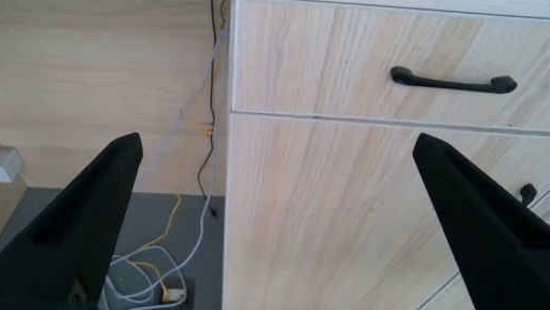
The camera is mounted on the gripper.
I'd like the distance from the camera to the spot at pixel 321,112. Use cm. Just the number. 41.3
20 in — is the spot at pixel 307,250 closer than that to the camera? nope
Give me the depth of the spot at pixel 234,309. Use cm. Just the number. 82.3
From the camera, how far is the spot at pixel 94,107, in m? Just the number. 1.005
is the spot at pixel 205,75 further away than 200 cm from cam nope
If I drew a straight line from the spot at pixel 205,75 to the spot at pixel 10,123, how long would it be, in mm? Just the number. 620
